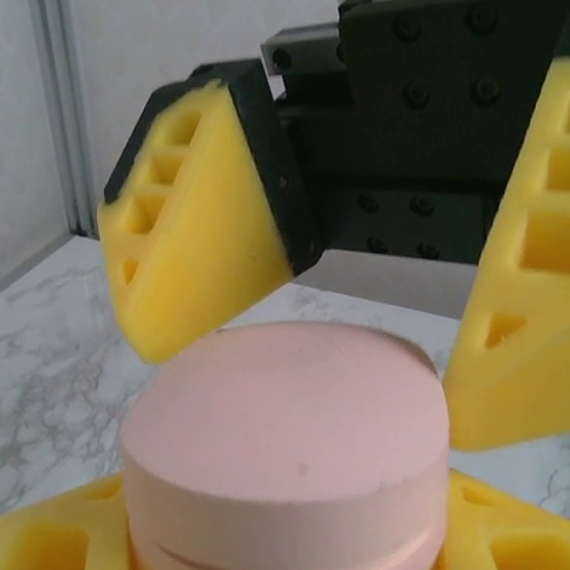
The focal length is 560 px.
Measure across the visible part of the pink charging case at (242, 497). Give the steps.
Real size ~ 3.7 cm
Edges: (126, 497), (445, 497)
Size in the image = 445 - 126 = 319 px
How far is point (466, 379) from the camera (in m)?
0.075
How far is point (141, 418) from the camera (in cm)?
6.9
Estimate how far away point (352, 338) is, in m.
0.085
